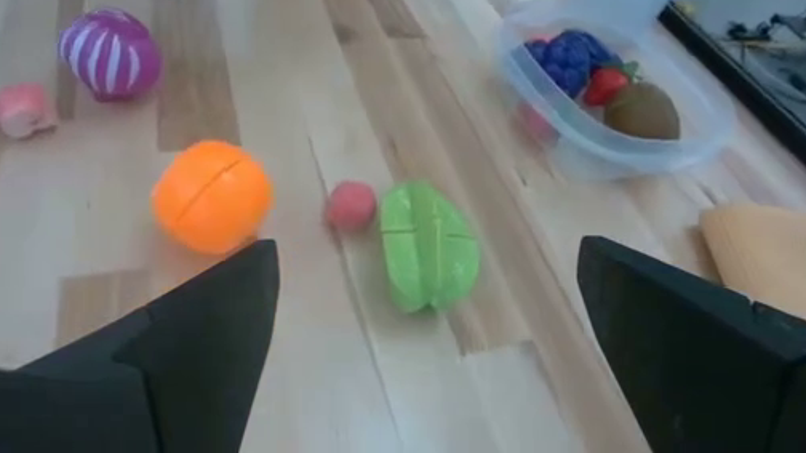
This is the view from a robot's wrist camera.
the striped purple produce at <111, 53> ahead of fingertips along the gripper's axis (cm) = 18.4
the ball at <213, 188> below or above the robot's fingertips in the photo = above
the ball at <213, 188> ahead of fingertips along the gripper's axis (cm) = 11.4
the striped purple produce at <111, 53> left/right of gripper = left
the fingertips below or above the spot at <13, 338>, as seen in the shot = above
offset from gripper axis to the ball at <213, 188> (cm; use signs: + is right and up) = (-8.4, -3.2)
